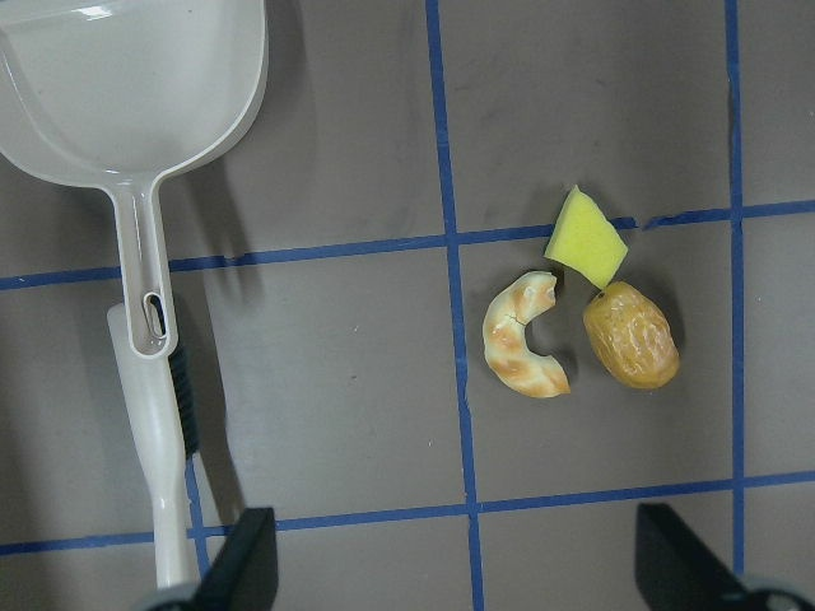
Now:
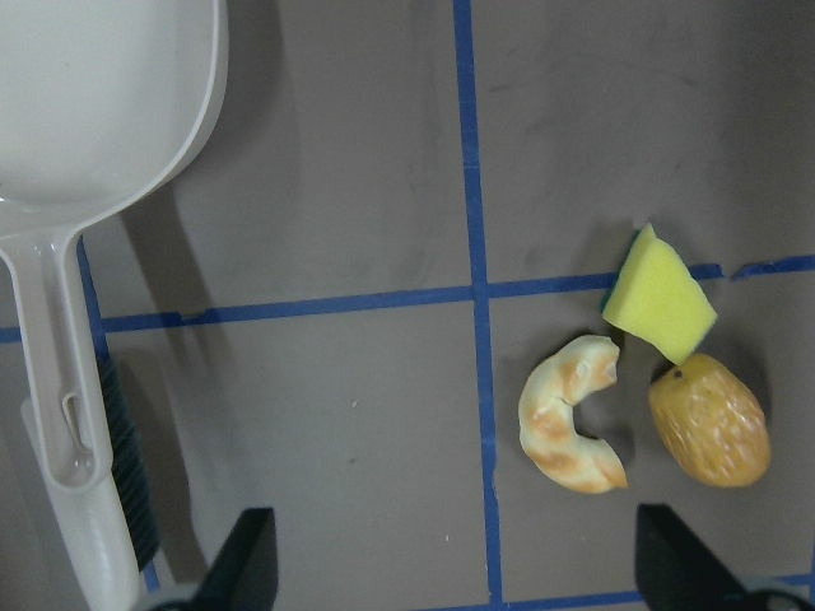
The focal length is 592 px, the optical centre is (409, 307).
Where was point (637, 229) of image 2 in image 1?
[568, 191]
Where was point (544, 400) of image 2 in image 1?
[501, 318]
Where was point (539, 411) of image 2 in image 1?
[497, 327]
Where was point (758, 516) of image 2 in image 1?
[682, 426]
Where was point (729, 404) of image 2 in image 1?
[639, 313]
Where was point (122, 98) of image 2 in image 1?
[191, 96]
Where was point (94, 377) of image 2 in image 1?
[169, 282]
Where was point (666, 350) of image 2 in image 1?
[592, 277]
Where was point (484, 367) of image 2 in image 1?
[456, 299]
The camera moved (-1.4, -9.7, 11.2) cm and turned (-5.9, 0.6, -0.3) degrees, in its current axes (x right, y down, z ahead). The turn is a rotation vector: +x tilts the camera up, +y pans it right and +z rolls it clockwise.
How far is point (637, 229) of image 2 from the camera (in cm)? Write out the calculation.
Match in image 1: (568, 191)
Lens distortion: small
With the camera's turn undone = (568, 191) rotated by (5.9, -0.6, 0.3) degrees = (566, 127)
Disparity in y = 127 - 229 = -102 px
Pixels from centre = 127 - 307 = -180 px
Depth = (focal length · move down - pixels from centre · move ahead) / disparity = (592 · (-9.7) - (-180) · 11.2) / (-102) = (-5742.4 - (-2016)) / (-102) = -3726.4 / (-102) = 36.5 cm
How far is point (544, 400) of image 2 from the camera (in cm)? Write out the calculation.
Match in image 1: (501, 318)
Lens distortion: small
With the camera's turn undone = (501, 318) rotated by (5.9, -0.6, 0.3) degrees = (495, 257)
Disparity in y = 257 - 400 = -143 px
Pixels from centre = 257 - 307 = -50 px
Depth = (focal length · move down - pixels from centre · move ahead) / disparity = (592 · (-9.7) - (-50) · 11.2) / (-143) = (-5742.4 - (-560)) / (-143) = -5182.4 / (-143) = 36.2 cm
